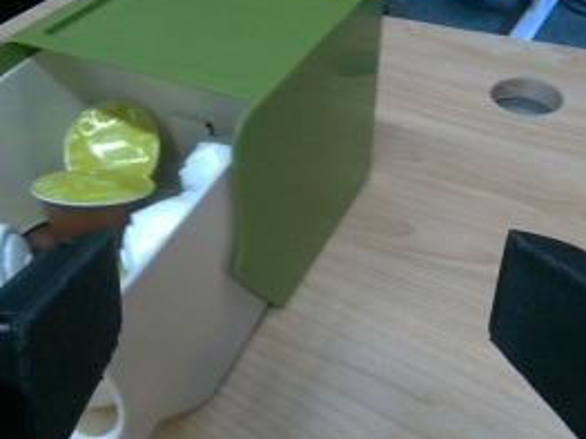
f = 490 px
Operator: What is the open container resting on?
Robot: A light wooden table.
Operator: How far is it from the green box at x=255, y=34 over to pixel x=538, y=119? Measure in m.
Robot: 0.241
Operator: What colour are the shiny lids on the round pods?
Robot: The shiny lids are yellow-green.
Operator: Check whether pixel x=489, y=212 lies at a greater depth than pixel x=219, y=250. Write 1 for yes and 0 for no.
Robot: 1
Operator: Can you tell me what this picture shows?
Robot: A green and white container holding foil-topped pods and some white items sits on a light wooden table, with dark gripper fingers at the edges of the view.
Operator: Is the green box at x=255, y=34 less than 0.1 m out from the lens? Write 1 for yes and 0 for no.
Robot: 0
